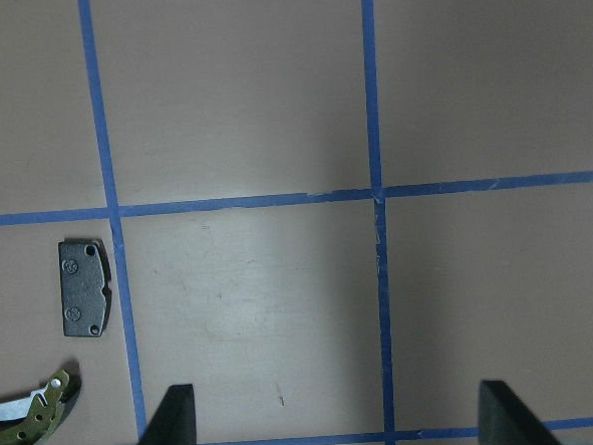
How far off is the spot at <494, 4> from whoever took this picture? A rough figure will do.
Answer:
39 centimeters
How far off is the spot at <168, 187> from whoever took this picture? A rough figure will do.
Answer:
42 centimeters
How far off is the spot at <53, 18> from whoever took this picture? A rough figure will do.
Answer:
40 centimeters
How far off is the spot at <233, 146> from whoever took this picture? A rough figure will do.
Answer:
41 centimeters
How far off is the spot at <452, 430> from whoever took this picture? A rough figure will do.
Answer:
45 centimeters
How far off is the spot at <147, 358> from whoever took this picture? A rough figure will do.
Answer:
44 centimeters
